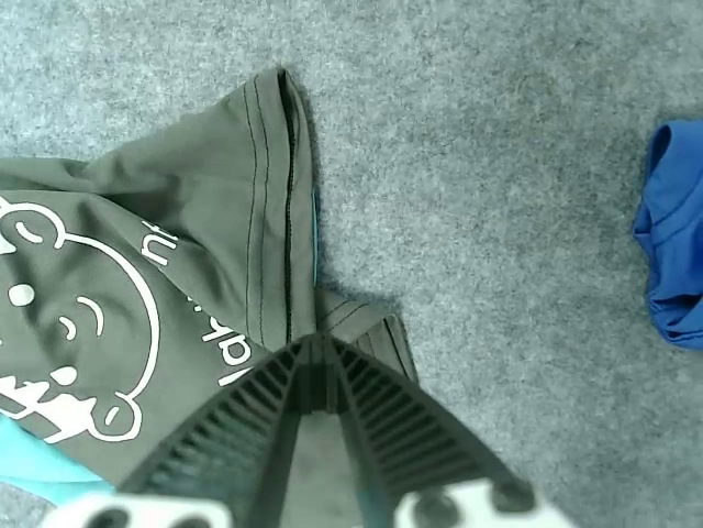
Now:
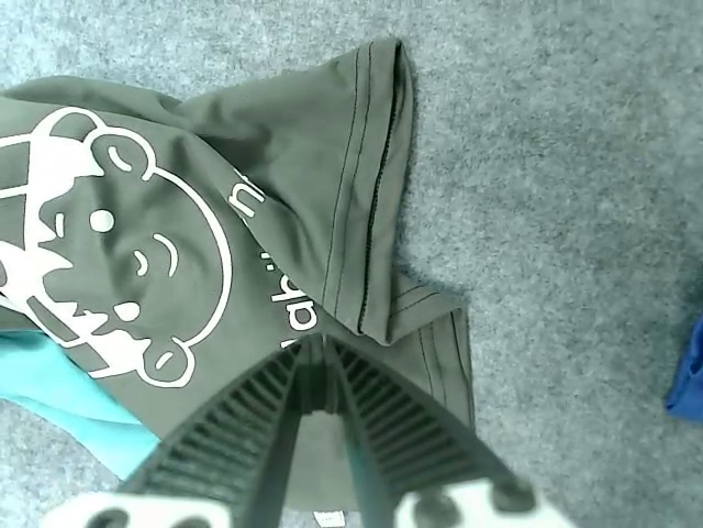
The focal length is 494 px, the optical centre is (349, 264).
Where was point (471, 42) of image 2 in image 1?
[354, 57]
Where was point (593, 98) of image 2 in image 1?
[483, 89]
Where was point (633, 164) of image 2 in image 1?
[533, 146]
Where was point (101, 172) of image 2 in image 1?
[13, 248]
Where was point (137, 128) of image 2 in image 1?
[40, 200]
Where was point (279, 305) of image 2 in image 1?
[211, 343]
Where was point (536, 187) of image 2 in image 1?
[444, 185]
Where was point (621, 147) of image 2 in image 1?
[519, 132]
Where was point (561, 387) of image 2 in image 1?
[507, 375]
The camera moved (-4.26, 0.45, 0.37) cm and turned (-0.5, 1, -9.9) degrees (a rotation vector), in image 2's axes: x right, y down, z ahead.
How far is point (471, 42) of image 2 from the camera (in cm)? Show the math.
Match in image 1: (354, 57)
Lens distortion: small
Without the rotation = (354, 57) rotated by (0.5, -1, 9.9) degrees = (381, 55)
Disparity in x = 381 - 471 = -90 px
Pixels from centre = 381 - 349 = 32 px
Depth = (focal length · move right - pixels from centre · move ahead) / disparity = (494 · (-4.26) - 32 · 0.37) / (-90) = (-2104.44 - 11.84) / (-90) = -2116.28 / (-90) = 23.5 cm
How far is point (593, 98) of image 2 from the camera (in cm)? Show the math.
Match in image 1: (483, 89)
Lens distortion: small
Without the rotation = (483, 89) rotated by (0.5, -1, 9.9) degrees = (503, 110)
Disparity in x = 503 - 593 = -90 px
Pixels from centre = 503 - 349 = 154 px
Depth = (focal length · move right - pixels from centre · move ahead) / disparity = (494 · (-4.26) - 154 · 0.37) / (-90) = (-2104.44 - 56.98) / (-90) = -2161.42 / (-90) = 24.0 cm
